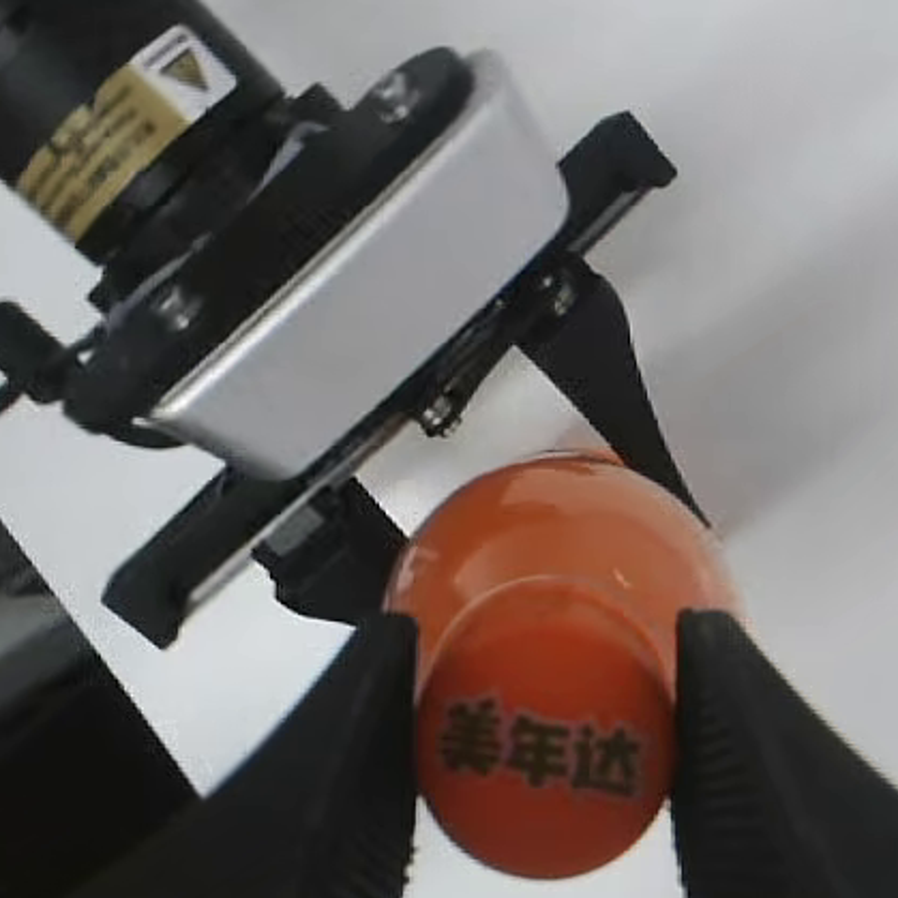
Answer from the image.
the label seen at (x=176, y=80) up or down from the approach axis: up
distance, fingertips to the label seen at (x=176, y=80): 0.143 metres
